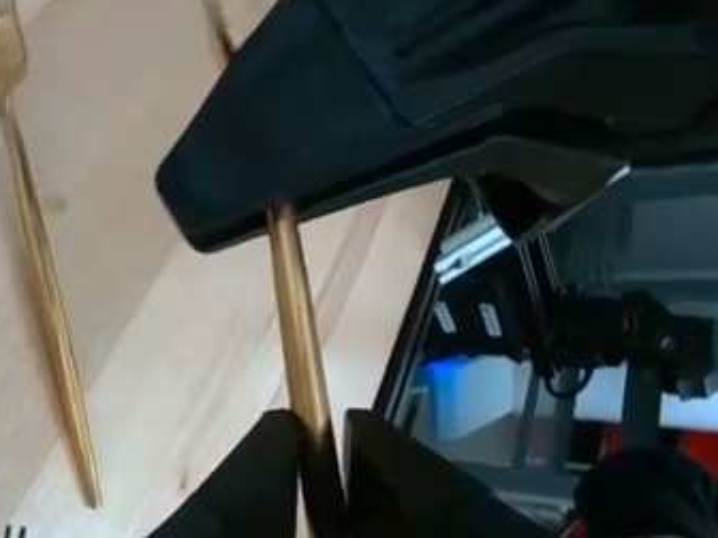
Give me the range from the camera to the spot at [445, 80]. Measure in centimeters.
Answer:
10.0 cm
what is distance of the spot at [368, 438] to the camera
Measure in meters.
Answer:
0.092 m
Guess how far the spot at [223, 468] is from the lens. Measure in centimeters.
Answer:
7.9 cm
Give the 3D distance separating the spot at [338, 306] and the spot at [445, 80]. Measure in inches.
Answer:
11.2 in
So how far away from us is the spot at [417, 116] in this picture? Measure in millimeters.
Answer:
100 mm
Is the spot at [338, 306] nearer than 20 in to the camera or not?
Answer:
Yes
